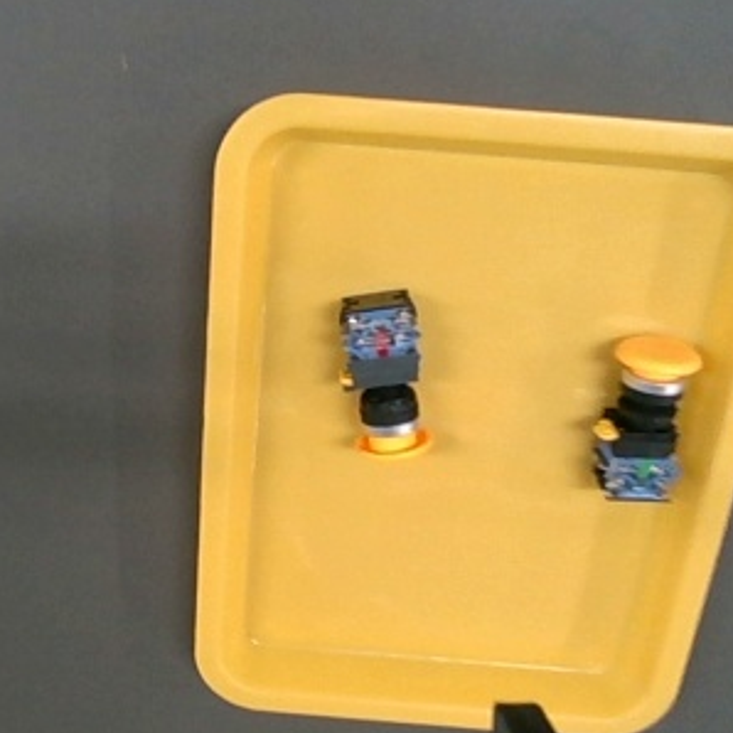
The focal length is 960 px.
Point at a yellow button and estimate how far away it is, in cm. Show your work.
Location: (657, 360)
Endpoints: (618, 359), (702, 359)
Size in the image = 702 - 618 = 84 px
Real size ≈ 3.8 cm
Depth = focal length · real size / size in the image = 960 · 3.8 / 84 = 43.4 cm
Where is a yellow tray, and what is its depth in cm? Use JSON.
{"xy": [451, 581], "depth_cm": 53.0}
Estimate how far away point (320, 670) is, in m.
0.547
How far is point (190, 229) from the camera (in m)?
0.466
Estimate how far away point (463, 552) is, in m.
0.523
